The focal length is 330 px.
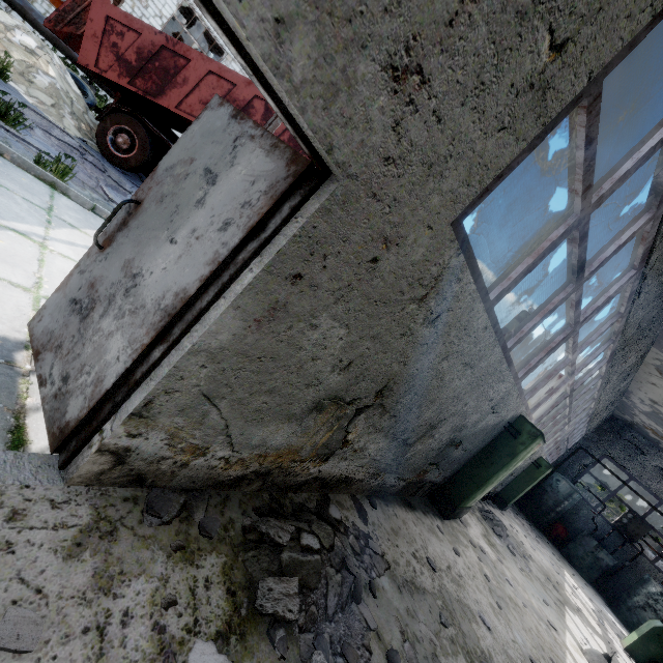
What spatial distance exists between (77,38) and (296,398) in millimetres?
11493

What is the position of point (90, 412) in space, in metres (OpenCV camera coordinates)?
(-1.36, 0.46, 1.87)

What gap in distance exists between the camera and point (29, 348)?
246 centimetres

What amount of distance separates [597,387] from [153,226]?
12.1m

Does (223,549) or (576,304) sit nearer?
(223,549)

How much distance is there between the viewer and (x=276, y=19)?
3.58 ft

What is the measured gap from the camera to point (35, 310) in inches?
110

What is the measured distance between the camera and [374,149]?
1.54 m

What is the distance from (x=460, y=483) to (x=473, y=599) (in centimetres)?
209

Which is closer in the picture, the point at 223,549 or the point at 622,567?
the point at 223,549

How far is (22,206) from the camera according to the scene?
3879 millimetres

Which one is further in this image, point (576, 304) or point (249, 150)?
point (576, 304)

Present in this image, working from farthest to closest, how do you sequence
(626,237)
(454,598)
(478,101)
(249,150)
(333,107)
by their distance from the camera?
1. (454,598)
2. (626,237)
3. (249,150)
4. (478,101)
5. (333,107)

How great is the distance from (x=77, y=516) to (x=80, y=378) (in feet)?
2.46

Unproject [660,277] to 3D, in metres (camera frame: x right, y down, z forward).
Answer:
(5.46, -0.90, 5.50)

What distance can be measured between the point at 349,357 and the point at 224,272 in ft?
3.66

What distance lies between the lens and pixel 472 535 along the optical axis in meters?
7.08

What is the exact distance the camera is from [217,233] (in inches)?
70.8

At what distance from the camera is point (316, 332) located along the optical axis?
210 centimetres

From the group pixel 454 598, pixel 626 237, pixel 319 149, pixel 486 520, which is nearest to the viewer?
pixel 319 149

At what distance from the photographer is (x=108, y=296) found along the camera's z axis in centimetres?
210

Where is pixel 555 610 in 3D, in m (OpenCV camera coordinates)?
(5.01, 6.24, 7.41)

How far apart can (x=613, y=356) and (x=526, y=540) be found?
7685 millimetres
